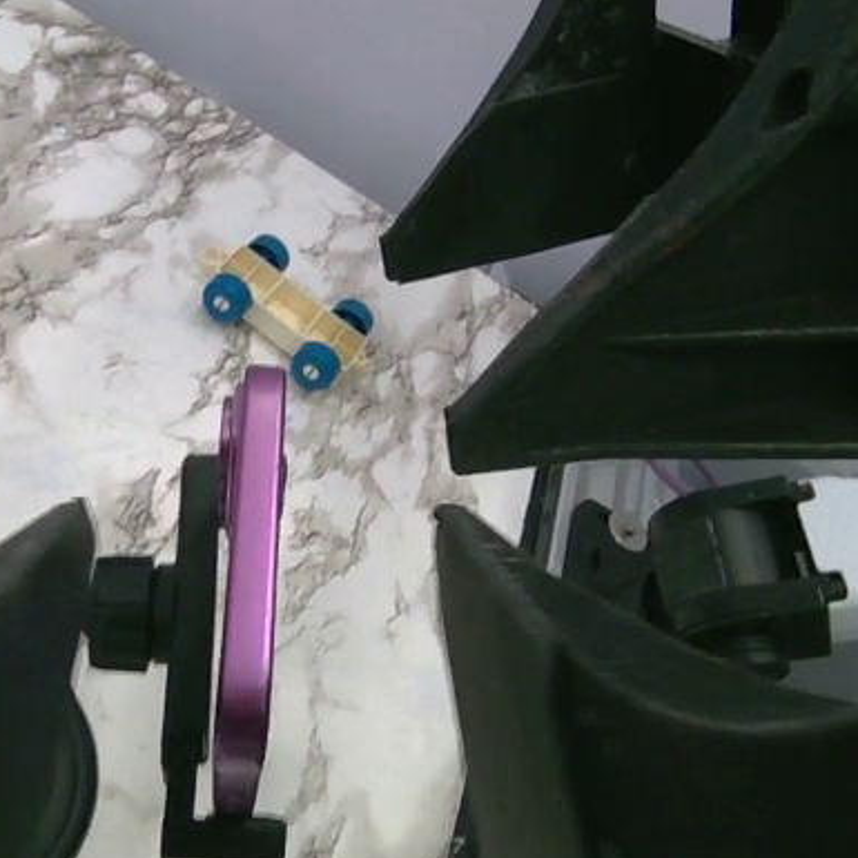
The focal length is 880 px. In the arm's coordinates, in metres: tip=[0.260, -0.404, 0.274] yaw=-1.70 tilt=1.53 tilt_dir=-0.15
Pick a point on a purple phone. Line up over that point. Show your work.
Purple phone: at (252, 424)
Where the gripper would land: (262, 528)
Gap right in the image ≈ -0.006 m
Gap up in the image ≈ 0.013 m
Image right, in the arm's axes = (cos(yaw), sin(yaw)) = (cos(-1.70), sin(-1.70)) = (-0.129, -0.992)
Image up, in the arm's axes = (-sin(yaw), cos(yaw)) = (0.992, -0.129)
Move = gap right × image right + gap up × image up = -0.006 × (-0.129, -0.992) + 0.013 × (0.992, -0.129) = (0.014, 0.004) m
New position = tip + move = (0.260, -0.404) + (0.014, 0.004) = (0.274, -0.400) m
Distance to move = √(0.014² + 0.004²) = 0.015 m
Lined up before moving (within 0.02 m)? 0.015 < 0.02, so yes
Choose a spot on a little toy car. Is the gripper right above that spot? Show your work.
Little toy car: at (322, 339)
Where the gripper would land: (262, 528)
Gap right in the image ≈ 0.118 m
Gap up in the image ≈ 0.268 m
Image right, in the arm's axes = (cos(yaw), sin(yaw)) = (cos(-1.70), sin(-1.70)) = (-0.129, -0.992)
Image up, in the arm's axes = (-sin(yaw), cos(yaw)) = (0.992, -0.129)
Move = gap right × image right + gap up × image up = 0.118 × (-0.129, -0.992) + 0.268 × (0.992, -0.129) = (0.251, -0.152) m
New position = tip + move = (0.260, -0.404) + (0.251, -0.152) = (0.511, -0.556) m
Distance to move = √(0.251² + (-0.152)²) = 0.293 m
Lined up (within 0.02 m)? 0.293 ≥ 0.02, so no
